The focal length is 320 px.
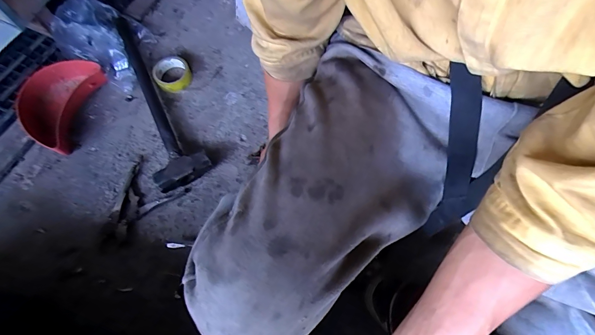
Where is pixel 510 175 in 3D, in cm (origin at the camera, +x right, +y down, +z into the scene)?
(18.8, 0.7, 28.6)

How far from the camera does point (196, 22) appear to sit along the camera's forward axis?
97.2 centimetres

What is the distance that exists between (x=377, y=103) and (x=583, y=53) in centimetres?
18.5

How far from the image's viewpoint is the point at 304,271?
0.247m

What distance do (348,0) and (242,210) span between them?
0.686ft

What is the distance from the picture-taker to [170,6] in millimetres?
973

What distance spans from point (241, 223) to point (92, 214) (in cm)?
67.0

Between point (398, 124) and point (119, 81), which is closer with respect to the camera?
point (398, 124)

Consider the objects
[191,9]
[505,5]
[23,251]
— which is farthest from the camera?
[191,9]

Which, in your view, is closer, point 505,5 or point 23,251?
point 505,5

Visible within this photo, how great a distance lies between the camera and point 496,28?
221 millimetres

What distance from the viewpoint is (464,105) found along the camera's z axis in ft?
1.187

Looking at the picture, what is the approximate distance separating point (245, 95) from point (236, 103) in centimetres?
3.5

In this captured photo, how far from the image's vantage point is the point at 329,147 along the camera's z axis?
0.300m

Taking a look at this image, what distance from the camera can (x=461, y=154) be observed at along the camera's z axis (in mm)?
397

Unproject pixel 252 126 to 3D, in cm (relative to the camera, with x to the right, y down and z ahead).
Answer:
(-11.9, -11.0, 86.6)

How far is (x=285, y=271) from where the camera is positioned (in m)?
0.242

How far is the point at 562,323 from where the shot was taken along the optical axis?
0.417m

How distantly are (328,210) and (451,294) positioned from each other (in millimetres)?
138

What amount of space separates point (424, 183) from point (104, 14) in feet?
3.043

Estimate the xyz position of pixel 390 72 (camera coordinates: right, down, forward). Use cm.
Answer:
(10.8, -11.1, 37.8)

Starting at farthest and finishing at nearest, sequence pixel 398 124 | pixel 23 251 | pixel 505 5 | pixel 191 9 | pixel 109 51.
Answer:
pixel 191 9
pixel 109 51
pixel 23 251
pixel 398 124
pixel 505 5

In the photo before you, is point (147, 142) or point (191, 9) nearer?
point (147, 142)
